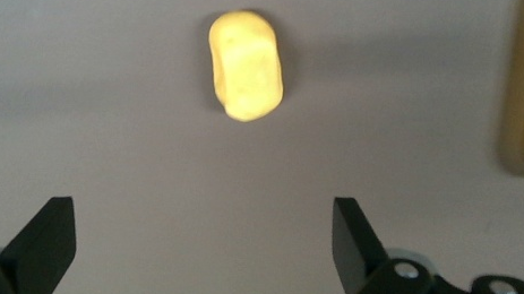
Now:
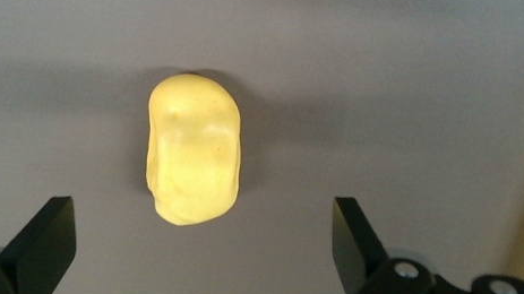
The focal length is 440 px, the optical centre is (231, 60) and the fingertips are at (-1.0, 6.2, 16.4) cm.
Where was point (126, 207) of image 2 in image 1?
[202, 120]
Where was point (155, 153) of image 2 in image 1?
[220, 69]
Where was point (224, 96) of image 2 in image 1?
[263, 23]
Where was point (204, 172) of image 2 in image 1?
[256, 75]
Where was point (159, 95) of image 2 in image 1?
[216, 27]
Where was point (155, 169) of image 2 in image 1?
[222, 80]
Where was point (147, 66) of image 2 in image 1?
[204, 14]
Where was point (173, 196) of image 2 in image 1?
[237, 95]
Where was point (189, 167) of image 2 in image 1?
[245, 72]
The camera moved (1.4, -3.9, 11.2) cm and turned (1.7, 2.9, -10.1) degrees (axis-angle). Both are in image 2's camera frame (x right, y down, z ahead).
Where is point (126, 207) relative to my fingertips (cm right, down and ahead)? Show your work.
In image 1: (202, 120)
Lens distortion: small
With the camera's turn undone = (202, 120) rotated by (-1.7, -2.9, 10.1) degrees = (168, 126)
Disparity in y = 126 - 207 = -81 px
Pixels from centre = 126 - 60 = 66 px
Depth = (focal length × move down - pixels from centre × move ahead) / disparity = (440 × (-3.9) - 66 × 11.2) / (-81) = (-1716 - 739.2) / (-81) = -2455.2 / (-81) = 30.3 cm
Right of the camera ≈ -7.4 cm
Down from the camera ≈ 10.3 cm
Offset = (right, down, depth) - fingertips = (-7.4, 10.3, 30.3) - (-1.0, 6.2, 16.4) = (-6.4, 4.1, 13.9) cm
Is that point where the fingertips would close? no
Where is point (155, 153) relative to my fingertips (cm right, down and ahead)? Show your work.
In image 1: (220, 69)
Lens distortion: small
With the camera's turn undone = (220, 69) rotated by (-1.7, -2.9, 10.1) degrees = (195, 78)
Disparity in y = 78 - 153 = -75 px
Pixels from centre = 78 - 60 = 18 px
Depth = (focal length × move down - pixels from centre × move ahead) / disparity = (440 × (-3.9) - 18 × 11.2) / (-75) = (-1716 - 201.6) / (-75) = -1917.6 / (-75) = 25.6 cm
Right of the camera = (x - centre x) × depth / focal length = (155 - 231) × 25.6 / 440 = -4.4 cm
Down from the camera = (y - centre y) × depth / focal length = (153 - 60) × 25.6 / 440 = 5.4 cm
Offset = (right, down, depth) - fingertips = (-4.4, 5.4, 25.6) - (-1.0, 6.2, 16.4) = (-3.4, -0.8, 9.2) cm
Is that point where the fingertips would close? no
